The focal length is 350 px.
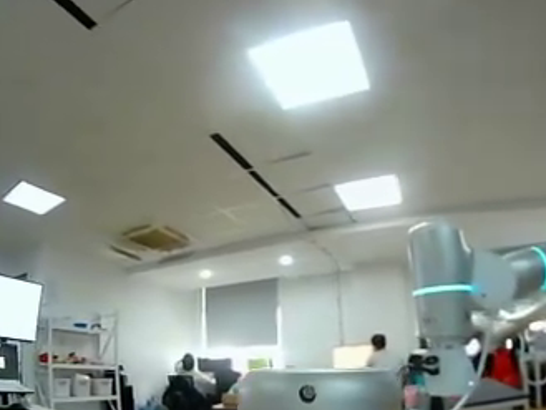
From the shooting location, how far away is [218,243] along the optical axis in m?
4.788

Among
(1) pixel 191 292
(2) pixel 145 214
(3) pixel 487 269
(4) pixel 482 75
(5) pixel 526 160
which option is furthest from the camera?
(1) pixel 191 292

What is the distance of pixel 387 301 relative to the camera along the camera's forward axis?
15.290ft

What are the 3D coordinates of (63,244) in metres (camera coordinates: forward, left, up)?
(4.365, 2.994, -0.384)

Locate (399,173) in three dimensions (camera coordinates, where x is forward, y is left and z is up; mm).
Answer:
(3179, -1171, 330)

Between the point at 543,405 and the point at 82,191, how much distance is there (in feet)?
19.592

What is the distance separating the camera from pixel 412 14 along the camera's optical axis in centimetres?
163.9

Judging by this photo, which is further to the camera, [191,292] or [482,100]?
[191,292]

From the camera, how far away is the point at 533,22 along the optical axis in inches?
57.22

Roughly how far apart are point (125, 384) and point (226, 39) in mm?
4699

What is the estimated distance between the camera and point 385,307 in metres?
4.628

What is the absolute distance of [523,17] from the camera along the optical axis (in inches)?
57.08

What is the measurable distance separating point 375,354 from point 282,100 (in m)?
3.482

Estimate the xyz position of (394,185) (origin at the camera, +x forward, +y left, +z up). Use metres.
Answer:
(3.337, -1.179, 0.225)

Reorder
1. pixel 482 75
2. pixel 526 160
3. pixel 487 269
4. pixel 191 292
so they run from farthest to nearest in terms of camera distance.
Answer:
pixel 191 292 → pixel 526 160 → pixel 482 75 → pixel 487 269

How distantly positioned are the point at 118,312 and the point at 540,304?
5.242 meters

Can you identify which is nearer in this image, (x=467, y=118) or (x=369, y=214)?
(x=467, y=118)

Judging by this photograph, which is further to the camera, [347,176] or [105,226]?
[105,226]

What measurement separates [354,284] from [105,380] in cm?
385.5

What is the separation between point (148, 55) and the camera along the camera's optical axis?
6.236 ft

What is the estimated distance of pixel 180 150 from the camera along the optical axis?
2804mm

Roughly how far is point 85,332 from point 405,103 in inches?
188.26

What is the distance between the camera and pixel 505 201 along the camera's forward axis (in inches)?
139.26
